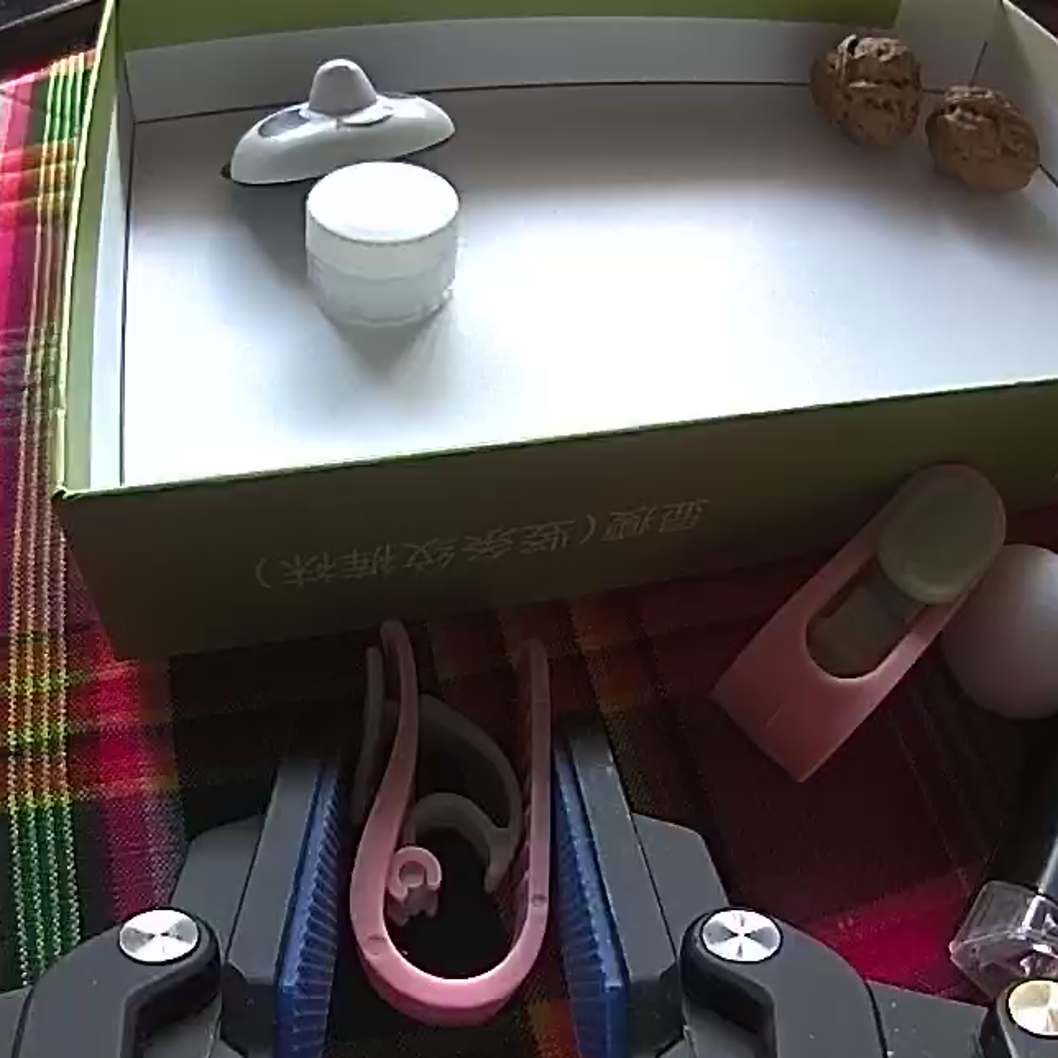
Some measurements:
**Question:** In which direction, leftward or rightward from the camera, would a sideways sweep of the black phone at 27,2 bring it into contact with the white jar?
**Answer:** Rightward

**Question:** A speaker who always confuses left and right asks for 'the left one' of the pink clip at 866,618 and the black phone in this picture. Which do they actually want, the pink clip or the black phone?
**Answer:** The pink clip

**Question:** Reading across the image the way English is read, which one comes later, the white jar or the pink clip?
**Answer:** The pink clip

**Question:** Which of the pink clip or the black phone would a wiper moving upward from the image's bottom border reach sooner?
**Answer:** The pink clip

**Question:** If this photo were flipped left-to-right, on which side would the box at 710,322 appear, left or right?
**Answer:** Left

